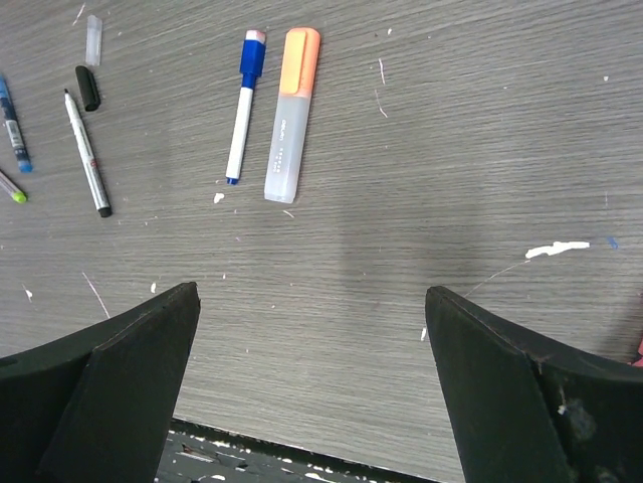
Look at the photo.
Measured from the camera, the green pen located at (x=16, y=193) is 41.4 cm away.
Looking at the blue pen located at (x=16, y=143) and the blue-capped pen located at (x=253, y=52), the one further back is the blue pen.
A grasp on the orange marker requires a jaw opening of about 2.2 cm.
The depth at the orange marker is 26.0 cm.
